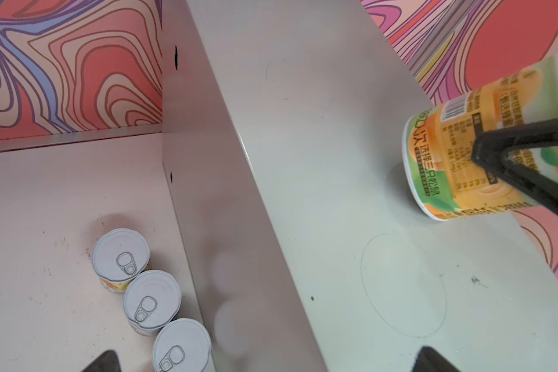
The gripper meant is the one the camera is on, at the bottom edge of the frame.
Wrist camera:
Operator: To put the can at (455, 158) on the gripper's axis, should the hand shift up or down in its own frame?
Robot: Move up.
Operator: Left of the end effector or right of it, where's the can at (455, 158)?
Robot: My answer: right.
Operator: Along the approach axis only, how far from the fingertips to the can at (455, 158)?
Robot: I'd say 104 millimetres.
